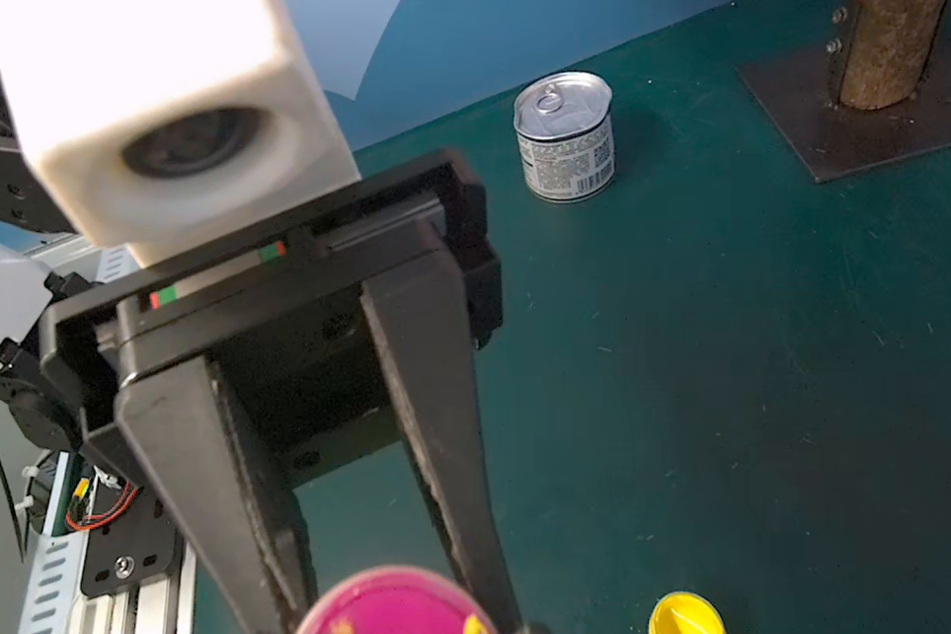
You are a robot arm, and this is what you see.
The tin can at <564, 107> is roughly 6.9 cm across.
